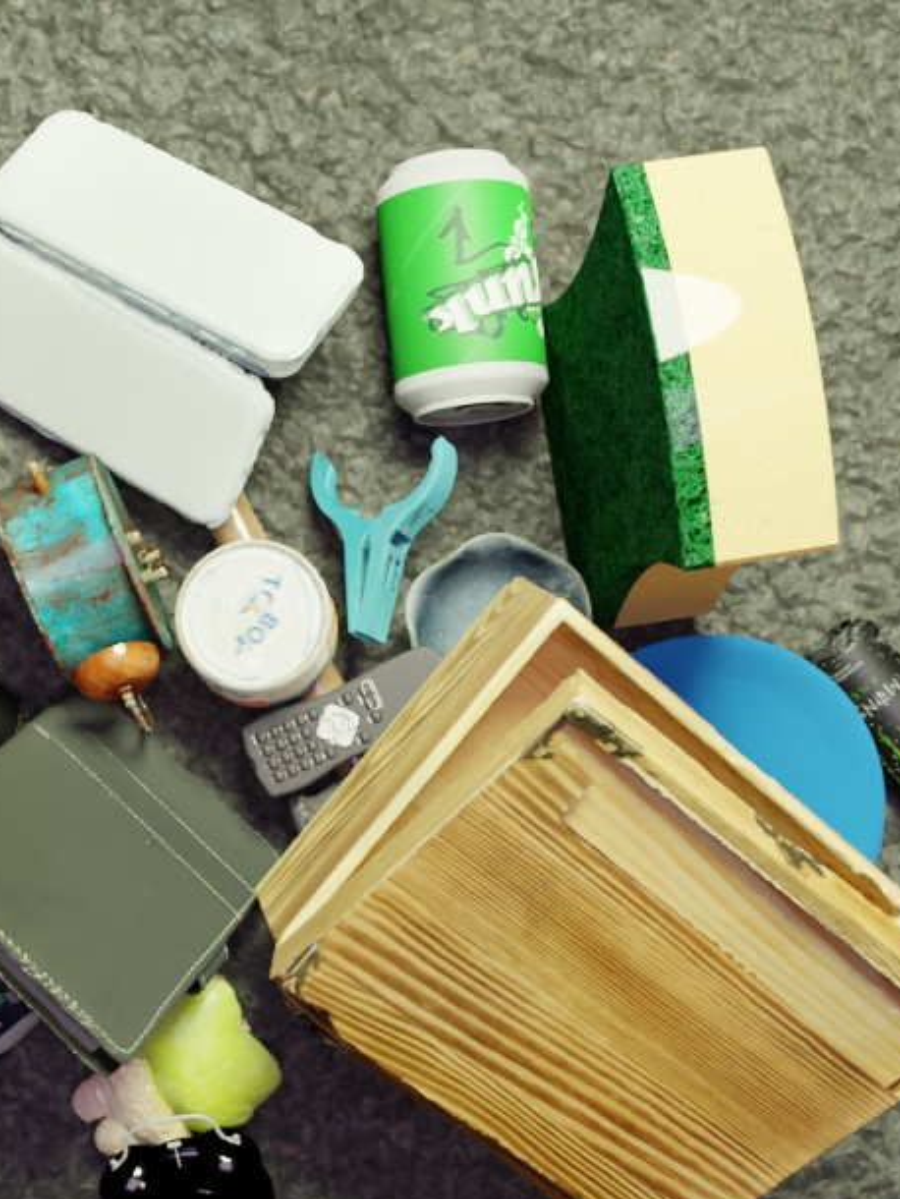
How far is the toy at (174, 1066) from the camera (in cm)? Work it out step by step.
Edge pixels: (99, 1151), (250, 1025)
Real span ≈ 11.1 cm
Span in pixels = √((250 - 99)² + (1151 - 1025)²) = 197 px
Focal length ≈ 1800 px
Distance = focal length · real span / span in pixels = 1800 · 11.1 / 197 = 101.4 cm
